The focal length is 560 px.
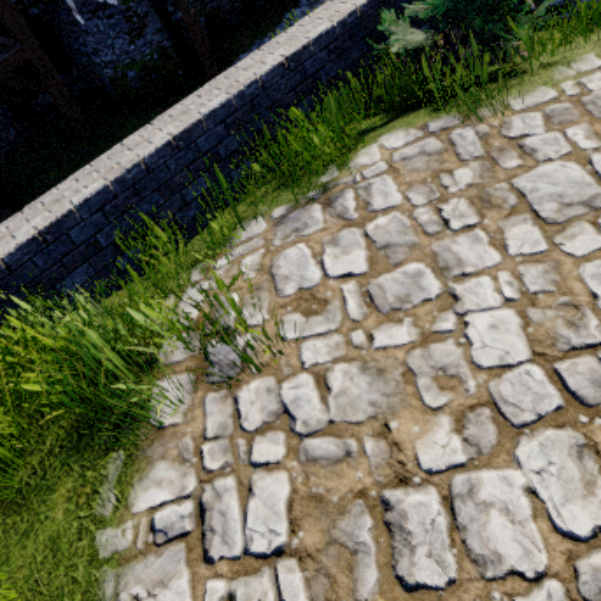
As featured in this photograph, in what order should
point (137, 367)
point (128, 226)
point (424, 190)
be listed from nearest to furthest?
point (137, 367) → point (424, 190) → point (128, 226)

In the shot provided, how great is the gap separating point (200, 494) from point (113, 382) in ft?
3.23

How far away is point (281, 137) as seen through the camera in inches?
188

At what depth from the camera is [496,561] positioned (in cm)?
234

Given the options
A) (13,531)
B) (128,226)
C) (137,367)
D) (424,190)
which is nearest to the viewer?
(13,531)

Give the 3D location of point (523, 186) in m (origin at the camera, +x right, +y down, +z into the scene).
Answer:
(1.39, -0.73, 3.51)

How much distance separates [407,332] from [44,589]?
7.03ft

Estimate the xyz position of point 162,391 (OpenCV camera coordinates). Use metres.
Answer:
(-0.76, 0.47, 3.10)

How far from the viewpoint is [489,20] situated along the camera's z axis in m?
4.99

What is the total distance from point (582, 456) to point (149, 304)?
2.33 metres

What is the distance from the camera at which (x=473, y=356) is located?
9.48ft

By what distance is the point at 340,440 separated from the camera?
280 cm

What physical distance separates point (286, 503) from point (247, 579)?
1.10 feet

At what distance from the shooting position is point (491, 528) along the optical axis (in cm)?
242

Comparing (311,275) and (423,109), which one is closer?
(311,275)

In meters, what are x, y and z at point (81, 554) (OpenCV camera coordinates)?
(-1.05, 1.18, 2.81)

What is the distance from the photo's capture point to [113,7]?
14050mm

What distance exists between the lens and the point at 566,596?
222cm

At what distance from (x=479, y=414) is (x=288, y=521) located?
3.25 ft

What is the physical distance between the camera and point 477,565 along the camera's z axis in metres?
2.35

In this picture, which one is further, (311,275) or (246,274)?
(246,274)

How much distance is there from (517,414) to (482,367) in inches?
10.9

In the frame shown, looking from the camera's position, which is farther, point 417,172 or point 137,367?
point 417,172
